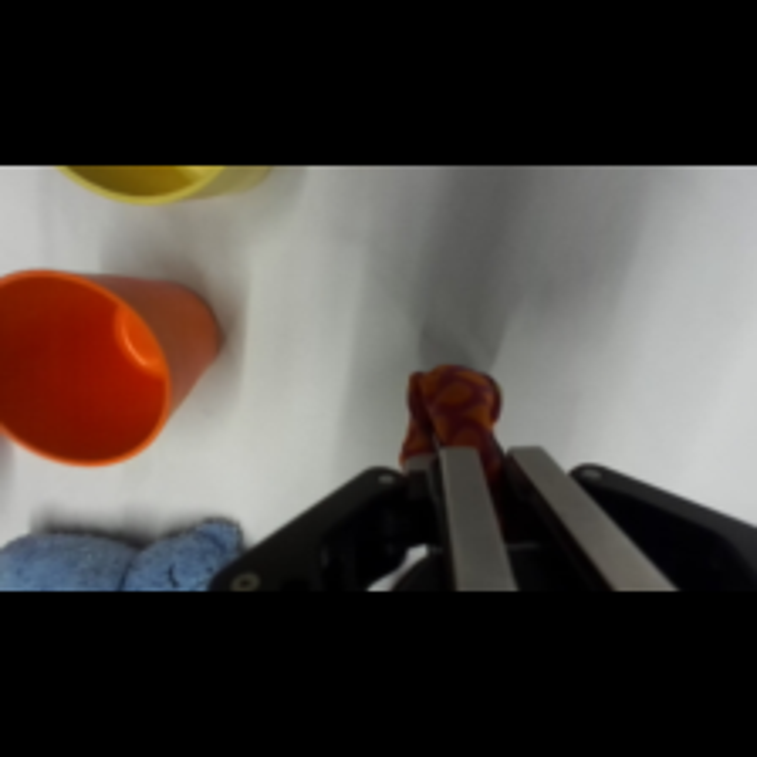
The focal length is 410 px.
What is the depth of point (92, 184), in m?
0.13
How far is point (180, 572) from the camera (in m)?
0.23
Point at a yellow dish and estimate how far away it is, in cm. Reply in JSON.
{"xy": [136, 184], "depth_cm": 15.4}
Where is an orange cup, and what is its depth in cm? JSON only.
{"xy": [92, 370], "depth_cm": 20.5}
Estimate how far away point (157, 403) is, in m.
0.21
